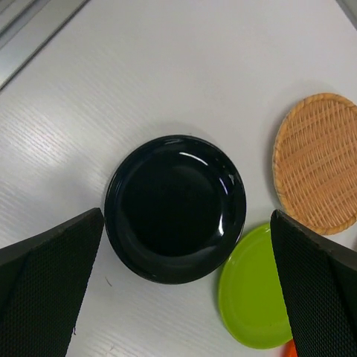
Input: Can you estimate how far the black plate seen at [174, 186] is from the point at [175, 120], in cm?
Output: 6.9 centimeters
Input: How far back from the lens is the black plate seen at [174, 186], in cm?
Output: 30.0 centimeters
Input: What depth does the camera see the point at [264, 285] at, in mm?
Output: 341 millimeters
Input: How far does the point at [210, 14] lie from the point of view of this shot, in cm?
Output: 31.8 centimeters
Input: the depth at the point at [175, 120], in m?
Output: 0.306 meters
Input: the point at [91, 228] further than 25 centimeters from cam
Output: nope
